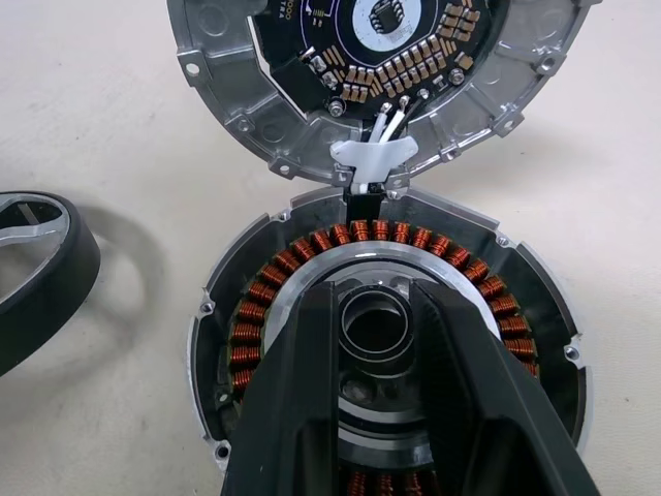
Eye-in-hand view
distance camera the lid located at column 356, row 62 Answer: From the viewpoint of this photo, the lid located at column 356, row 62 is 0.099 metres away.
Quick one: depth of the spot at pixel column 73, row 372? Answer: Seen from the camera, the spot at pixel column 73, row 372 lies at a depth of 0.119 metres.
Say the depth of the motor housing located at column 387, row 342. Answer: The range from the camera to the motor housing located at column 387, row 342 is 0.095 metres.
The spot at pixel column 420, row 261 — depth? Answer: Looking through the camera, the spot at pixel column 420, row 261 is about 0.112 metres away.
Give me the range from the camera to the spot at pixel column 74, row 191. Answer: By my estimate, the spot at pixel column 74, row 191 is 0.160 metres from the camera.
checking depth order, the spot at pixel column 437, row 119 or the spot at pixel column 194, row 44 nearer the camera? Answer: For the spot at pixel column 437, row 119 versus the spot at pixel column 194, row 44, closer to the camera is the spot at pixel column 194, row 44.
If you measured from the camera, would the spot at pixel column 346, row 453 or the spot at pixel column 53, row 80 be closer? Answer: Comparing how far the spot at pixel column 346, row 453 and the spot at pixel column 53, row 80 are from the camera, the nearer is the spot at pixel column 346, row 453.
